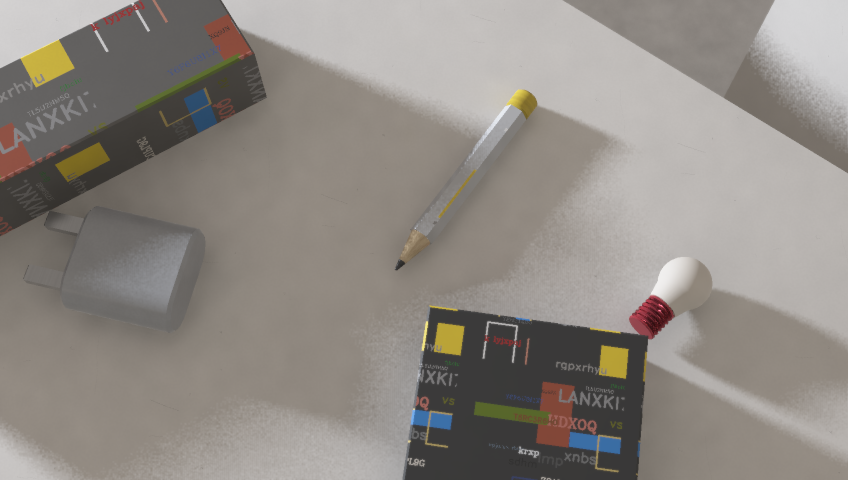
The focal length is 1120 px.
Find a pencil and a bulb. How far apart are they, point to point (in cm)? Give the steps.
Pencil: pixel (468, 174), depth ≈ 43.1 cm
Bulb: pixel (673, 295), depth ≈ 40.6 cm
Difference in the image plane ≈ 8.6 cm
Depth difference = 43.1 - 40.6 = 2.5 cm
Straight-line distance = √(difference in the image plane² + depth difference²) = √(8.6² + 2.5²) = 9.0 cm
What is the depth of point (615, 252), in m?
0.43
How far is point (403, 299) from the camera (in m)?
0.42
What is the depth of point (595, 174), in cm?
44.1
